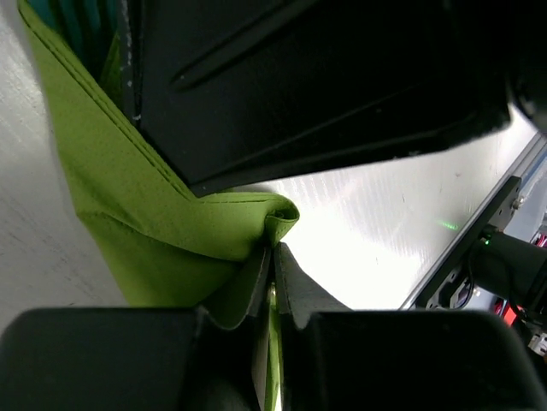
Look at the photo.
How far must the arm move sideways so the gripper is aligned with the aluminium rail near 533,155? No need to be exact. 13 in right, approximately.
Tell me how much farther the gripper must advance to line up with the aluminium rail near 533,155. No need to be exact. 9 in or so.
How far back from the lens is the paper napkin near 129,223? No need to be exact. Depth: 4 in.
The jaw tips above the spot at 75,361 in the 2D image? Yes.
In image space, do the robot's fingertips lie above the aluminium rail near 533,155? No.
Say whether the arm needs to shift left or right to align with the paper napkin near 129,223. Hmm, left.
